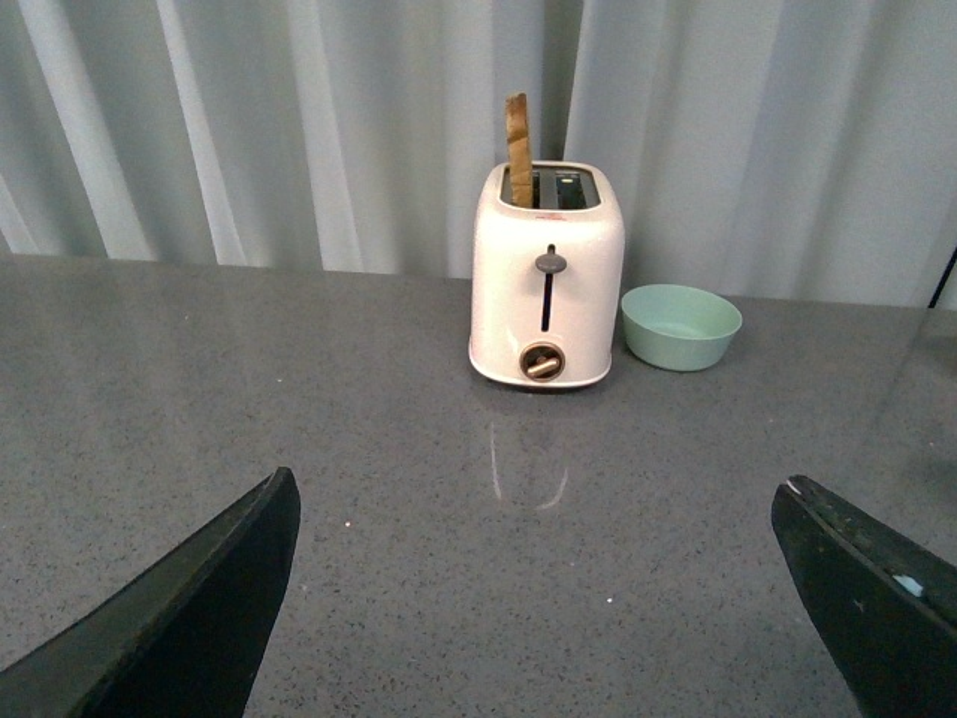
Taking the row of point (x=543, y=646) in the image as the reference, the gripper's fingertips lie above it.
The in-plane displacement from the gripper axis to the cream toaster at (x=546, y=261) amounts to 4.4 centimetres right and 8.8 centimetres down.
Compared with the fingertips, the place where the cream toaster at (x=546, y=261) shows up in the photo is higher.
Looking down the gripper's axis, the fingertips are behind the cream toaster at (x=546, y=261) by 35.8 centimetres.
